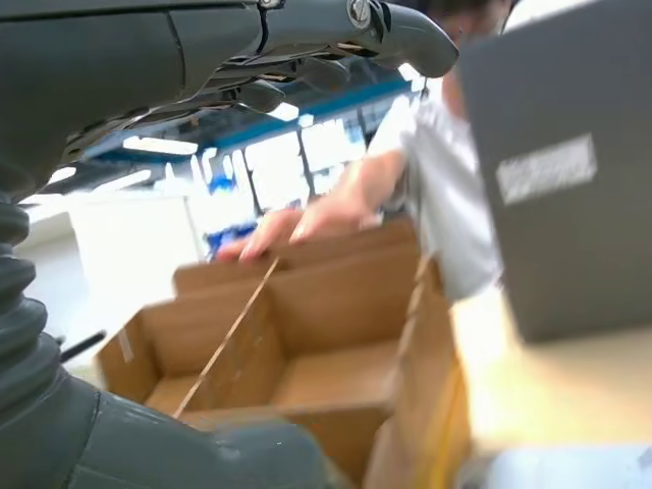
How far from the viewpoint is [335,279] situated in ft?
0.871

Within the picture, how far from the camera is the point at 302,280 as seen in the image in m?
0.272

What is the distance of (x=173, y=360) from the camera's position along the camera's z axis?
0.304 meters

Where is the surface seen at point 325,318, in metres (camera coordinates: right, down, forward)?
(0.000, 0.046, 0.273)

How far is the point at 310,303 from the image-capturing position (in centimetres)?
27.3

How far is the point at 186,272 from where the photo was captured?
1.065 feet

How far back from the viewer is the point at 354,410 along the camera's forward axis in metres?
0.145

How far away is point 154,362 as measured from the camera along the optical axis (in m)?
0.304

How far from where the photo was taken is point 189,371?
0.302 meters

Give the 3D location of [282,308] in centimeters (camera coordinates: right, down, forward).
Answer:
(-2.7, 4.0, 27.9)

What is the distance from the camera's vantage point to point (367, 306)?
26.4 cm

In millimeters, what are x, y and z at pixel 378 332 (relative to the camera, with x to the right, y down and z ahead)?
(32, 53, 265)
